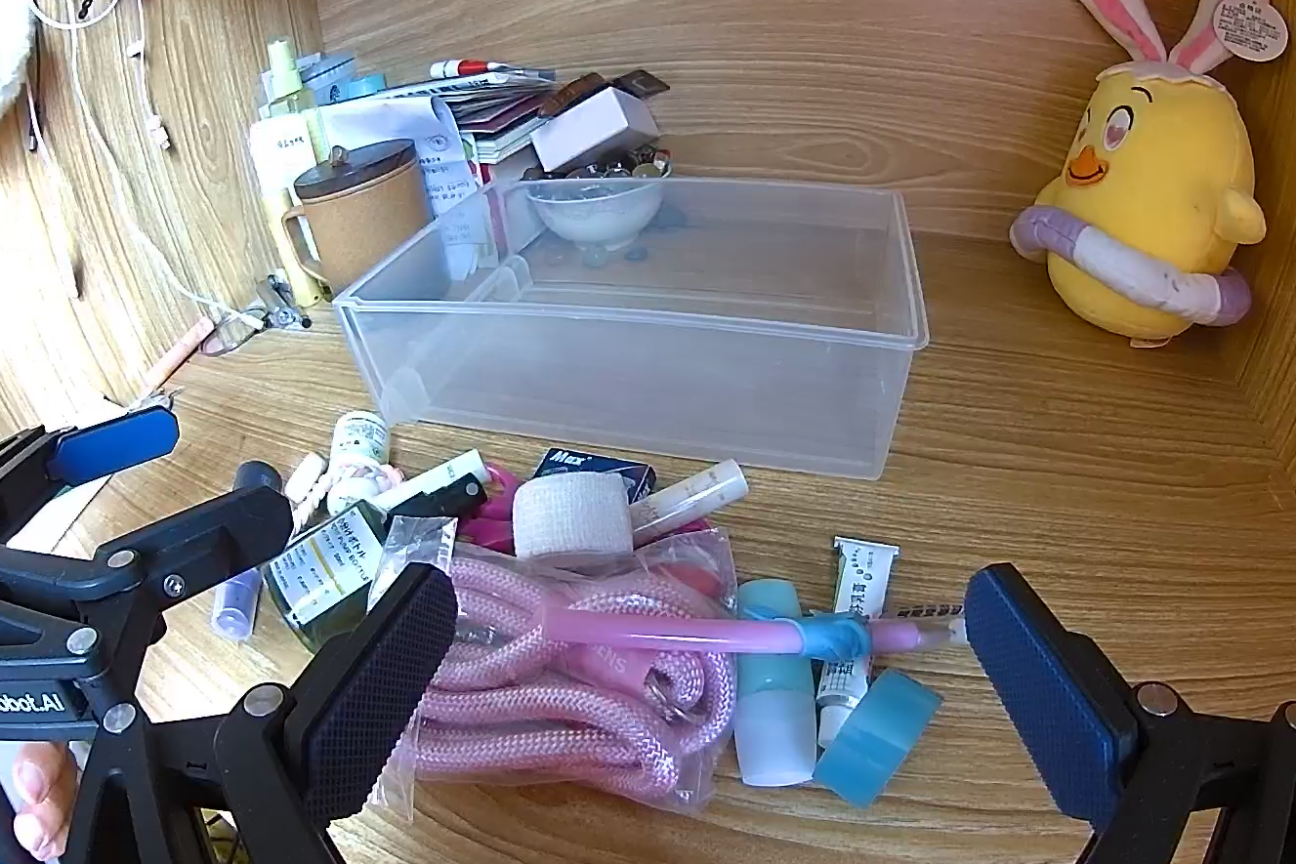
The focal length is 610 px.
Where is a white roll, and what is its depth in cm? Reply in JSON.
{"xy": [571, 518], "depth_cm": 17.6}
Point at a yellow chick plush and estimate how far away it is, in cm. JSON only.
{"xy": [1151, 187], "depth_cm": 24.2}
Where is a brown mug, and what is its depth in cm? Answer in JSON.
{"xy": [359, 201], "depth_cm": 31.5}
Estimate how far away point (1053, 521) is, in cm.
22.0
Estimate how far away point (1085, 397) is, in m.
0.280
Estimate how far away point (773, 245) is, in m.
0.351
